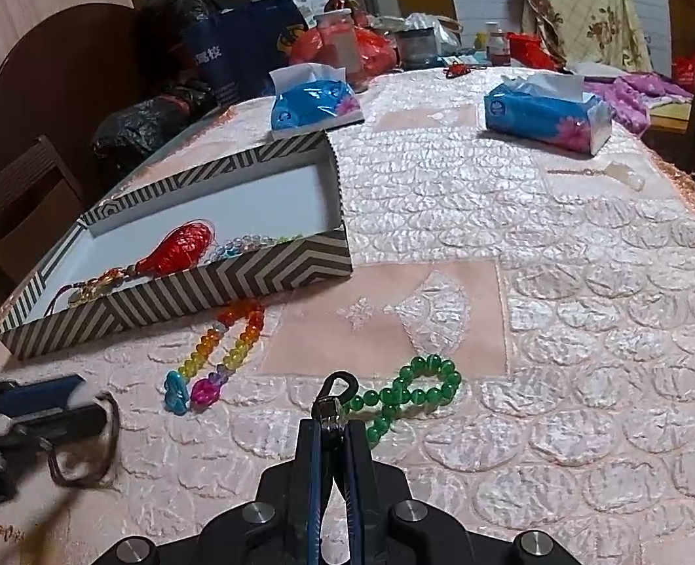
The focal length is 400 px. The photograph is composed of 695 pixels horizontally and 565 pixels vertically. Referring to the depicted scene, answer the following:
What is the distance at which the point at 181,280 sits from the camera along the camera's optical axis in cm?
25.2

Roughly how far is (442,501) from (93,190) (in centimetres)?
117.0

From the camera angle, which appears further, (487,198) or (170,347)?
(487,198)

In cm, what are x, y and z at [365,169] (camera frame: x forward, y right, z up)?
(40.9, 1.9, 11.7)

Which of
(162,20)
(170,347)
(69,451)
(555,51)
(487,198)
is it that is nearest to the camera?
(69,451)

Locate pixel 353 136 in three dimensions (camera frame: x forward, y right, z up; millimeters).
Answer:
(502, 9, 190)

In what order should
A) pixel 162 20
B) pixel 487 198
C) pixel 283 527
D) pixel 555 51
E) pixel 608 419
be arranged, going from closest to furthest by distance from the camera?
pixel 283 527, pixel 608 419, pixel 487 198, pixel 162 20, pixel 555 51

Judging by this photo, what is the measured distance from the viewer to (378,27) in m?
0.962

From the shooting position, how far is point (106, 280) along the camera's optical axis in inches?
12.91

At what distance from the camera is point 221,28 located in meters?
0.794

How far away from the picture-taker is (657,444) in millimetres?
132

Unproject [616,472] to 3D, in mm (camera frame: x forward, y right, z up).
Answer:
(130, 116, -75)

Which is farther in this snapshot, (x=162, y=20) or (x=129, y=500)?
(x=162, y=20)

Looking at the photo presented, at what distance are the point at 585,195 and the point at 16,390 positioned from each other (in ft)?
1.416

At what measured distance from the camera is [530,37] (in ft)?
4.957

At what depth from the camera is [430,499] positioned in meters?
0.143

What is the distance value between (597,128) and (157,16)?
147.4cm

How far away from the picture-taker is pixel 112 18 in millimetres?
1100

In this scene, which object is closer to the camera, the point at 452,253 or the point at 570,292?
the point at 570,292

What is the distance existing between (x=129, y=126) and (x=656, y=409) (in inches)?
43.30

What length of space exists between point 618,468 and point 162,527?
20.9 centimetres

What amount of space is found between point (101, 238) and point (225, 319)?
0.310 metres

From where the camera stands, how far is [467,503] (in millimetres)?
138
